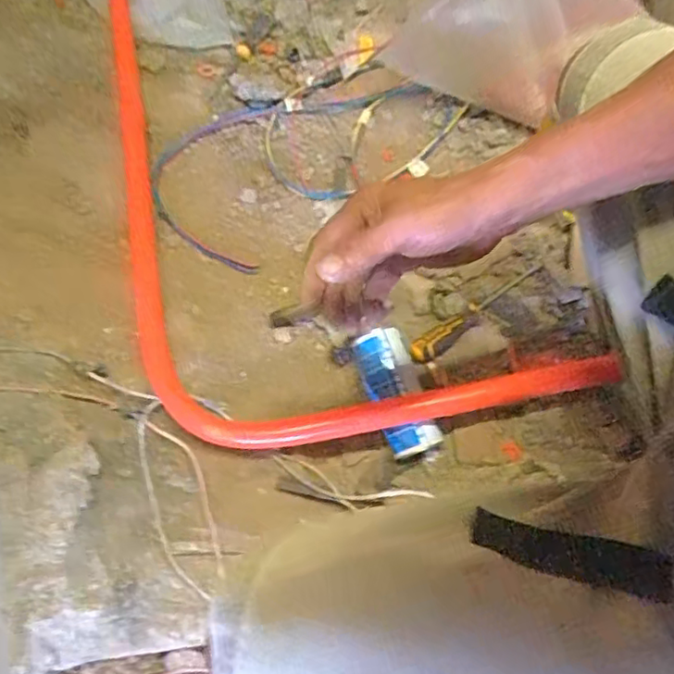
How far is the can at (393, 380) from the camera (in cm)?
76.0
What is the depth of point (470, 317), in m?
0.80
